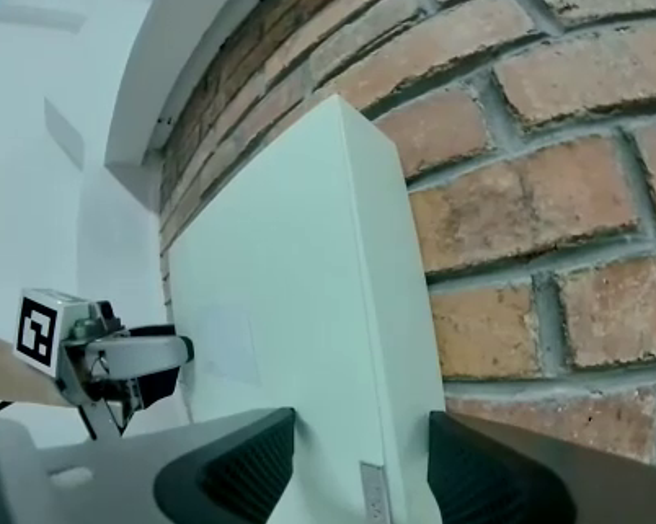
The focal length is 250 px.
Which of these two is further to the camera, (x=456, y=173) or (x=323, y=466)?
(x=456, y=173)

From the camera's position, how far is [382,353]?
76mm

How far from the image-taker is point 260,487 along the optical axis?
0.062 metres

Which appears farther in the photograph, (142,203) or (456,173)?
(142,203)

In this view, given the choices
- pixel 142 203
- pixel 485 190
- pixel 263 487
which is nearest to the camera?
pixel 263 487

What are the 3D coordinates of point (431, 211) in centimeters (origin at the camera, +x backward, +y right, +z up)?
(-12.5, 5.5, 2.8)

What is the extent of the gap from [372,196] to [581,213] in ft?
0.306

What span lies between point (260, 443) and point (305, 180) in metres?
0.099

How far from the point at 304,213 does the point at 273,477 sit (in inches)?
4.02

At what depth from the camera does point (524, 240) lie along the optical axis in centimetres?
9.2

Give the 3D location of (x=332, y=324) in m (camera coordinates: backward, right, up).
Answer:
(-0.087, 0.001, -0.022)

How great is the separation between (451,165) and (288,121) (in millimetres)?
163

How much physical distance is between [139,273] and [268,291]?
58.4 cm

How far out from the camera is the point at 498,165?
3.97 inches

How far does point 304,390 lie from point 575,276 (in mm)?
128

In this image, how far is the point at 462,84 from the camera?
0.368ft

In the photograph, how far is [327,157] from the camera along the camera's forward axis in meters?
0.095

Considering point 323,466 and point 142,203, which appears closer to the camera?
point 323,466

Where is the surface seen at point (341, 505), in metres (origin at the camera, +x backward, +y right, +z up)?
(-0.076, 0.002, -0.103)

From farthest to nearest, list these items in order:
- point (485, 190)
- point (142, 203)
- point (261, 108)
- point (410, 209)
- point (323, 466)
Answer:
point (142, 203), point (261, 108), point (410, 209), point (485, 190), point (323, 466)

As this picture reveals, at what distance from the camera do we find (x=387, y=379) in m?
0.074

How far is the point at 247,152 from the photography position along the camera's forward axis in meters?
0.266

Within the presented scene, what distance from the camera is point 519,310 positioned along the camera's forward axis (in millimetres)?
92
